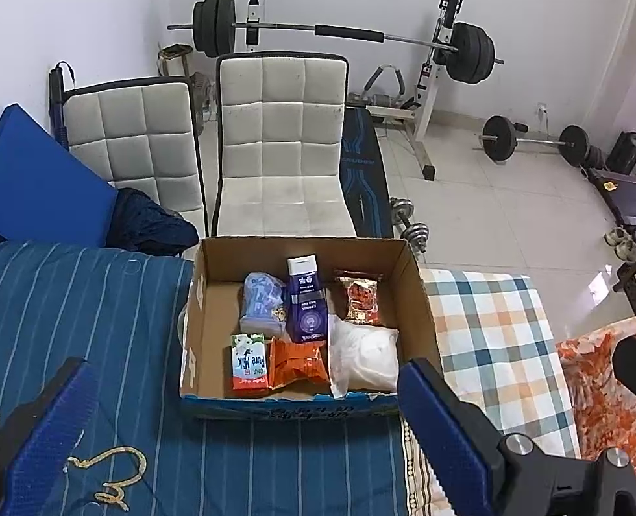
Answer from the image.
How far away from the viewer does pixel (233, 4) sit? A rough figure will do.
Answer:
Approx. 1571 millimetres.
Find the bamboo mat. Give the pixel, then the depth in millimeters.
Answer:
Not in frame.
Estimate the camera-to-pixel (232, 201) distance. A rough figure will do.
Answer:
Approx. 1230 millimetres.
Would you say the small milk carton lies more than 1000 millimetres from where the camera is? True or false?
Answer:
False.
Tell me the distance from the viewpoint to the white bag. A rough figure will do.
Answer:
Approx. 550 millimetres.
